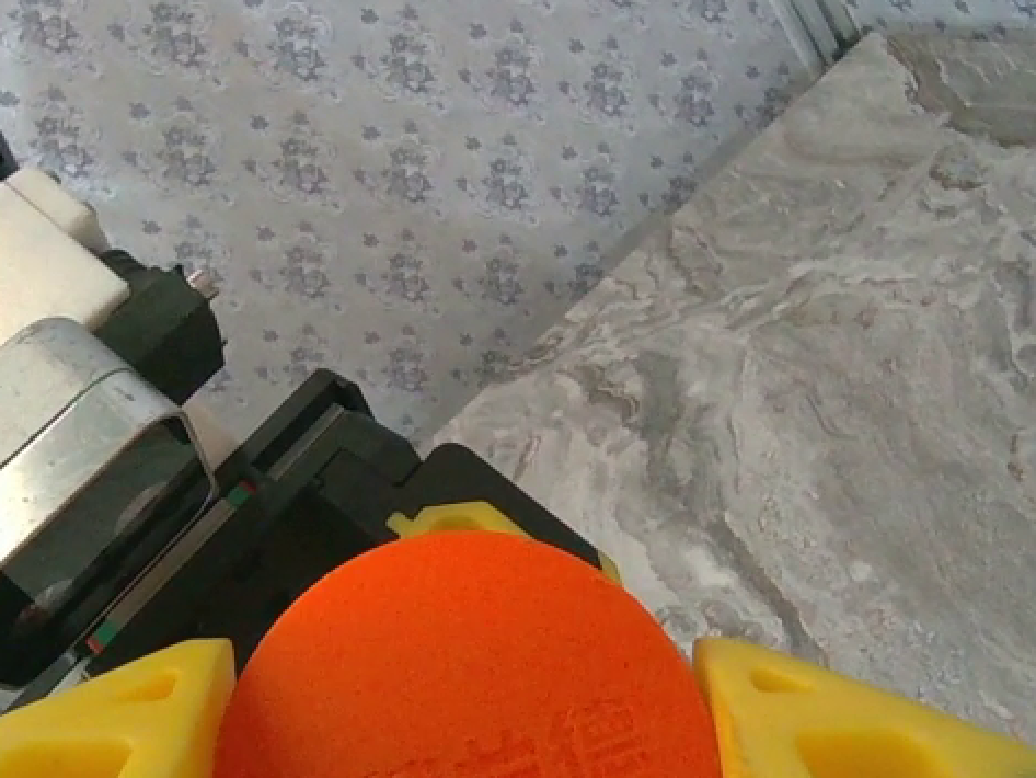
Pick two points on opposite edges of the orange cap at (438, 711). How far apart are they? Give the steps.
True span ≈ 4.5 cm
Edges: (226, 711), (706, 711)
Span in the image = 706 - 226 = 480 px
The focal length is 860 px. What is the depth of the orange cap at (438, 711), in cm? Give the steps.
Distance = focal length · true span / span in the image = 860 · 4.5 / 480 = 8.1 cm
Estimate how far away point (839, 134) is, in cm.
63.5
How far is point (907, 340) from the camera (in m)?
0.474
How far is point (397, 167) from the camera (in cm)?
69.9
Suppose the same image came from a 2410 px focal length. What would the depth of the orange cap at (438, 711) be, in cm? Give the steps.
Distance = focal length · true span / span in the image = 2410 · 4.5 / 480 = 22.6 cm
